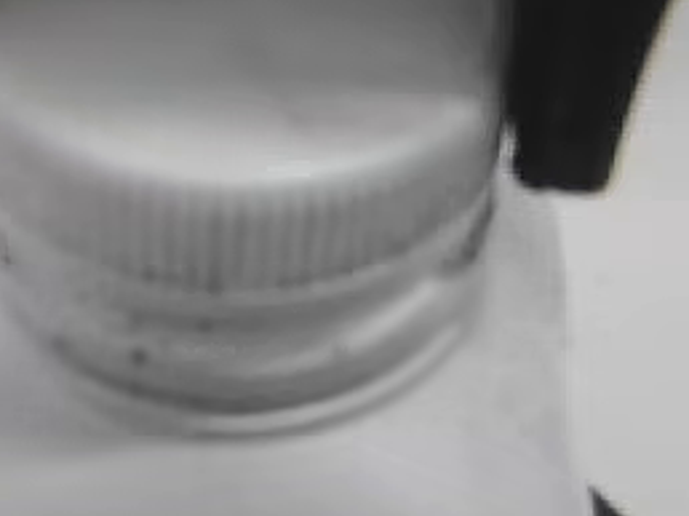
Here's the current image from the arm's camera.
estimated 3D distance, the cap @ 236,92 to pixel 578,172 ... 2.4 cm
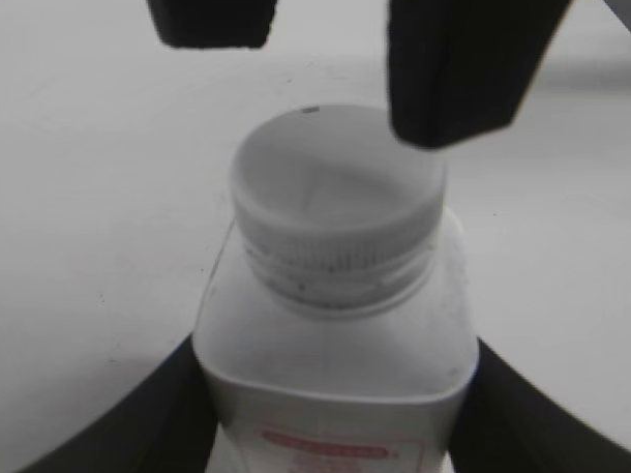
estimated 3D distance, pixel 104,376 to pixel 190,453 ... 7.9 cm
